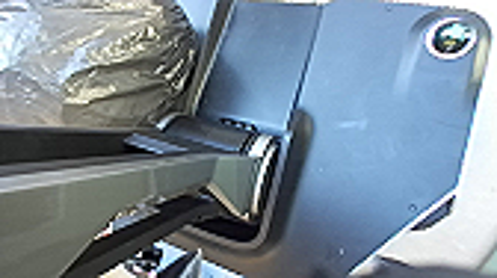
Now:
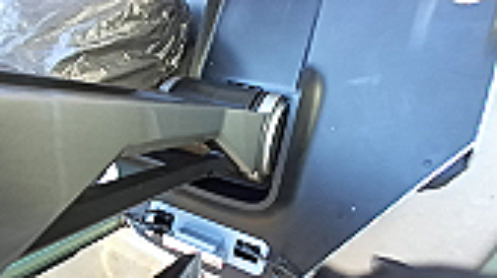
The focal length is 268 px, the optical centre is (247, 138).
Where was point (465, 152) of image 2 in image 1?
[447, 199]
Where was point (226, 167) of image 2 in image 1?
[216, 210]
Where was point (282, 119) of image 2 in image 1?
[273, 159]
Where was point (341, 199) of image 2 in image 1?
[330, 240]
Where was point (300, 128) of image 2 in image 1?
[291, 166]
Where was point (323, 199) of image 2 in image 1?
[312, 239]
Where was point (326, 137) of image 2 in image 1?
[315, 178]
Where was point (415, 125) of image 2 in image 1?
[400, 170]
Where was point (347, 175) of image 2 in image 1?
[335, 216]
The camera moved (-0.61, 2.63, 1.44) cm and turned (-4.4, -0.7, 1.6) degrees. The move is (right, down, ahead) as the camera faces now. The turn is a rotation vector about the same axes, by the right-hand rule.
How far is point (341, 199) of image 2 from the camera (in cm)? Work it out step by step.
In image 1: (330, 240)
Lens distortion: small
With the camera's turn undone = (330, 240) rotated by (4.4, 0.7, -1.6) degrees = (334, 215)
Disparity in y = 215 - 199 = 16 px
Pixels from centre = 215 - 138 = 77 px
Depth = (focal length × move down - pixels from centre × move ahead) / disparity = (268 × 2.63 - 77 × 1.44) / 16 = (704.84 - 110.88) / 16 = 593.96 / 16 = 37.1 cm
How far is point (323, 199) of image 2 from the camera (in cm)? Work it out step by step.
In image 1: (312, 239)
Lens distortion: small
With the camera's turn undone = (312, 239) rotated by (4.4, 0.7, -1.6) degrees = (316, 215)
Disparity in y = 215 - 199 = 16 px
Pixels from centre = 215 - 138 = 77 px
Depth = (focal length × move down - pixels from centre × move ahead) / disparity = (268 × 2.63 - 77 × 1.44) / 16 = (704.84 - 110.88) / 16 = 593.96 / 16 = 37.1 cm
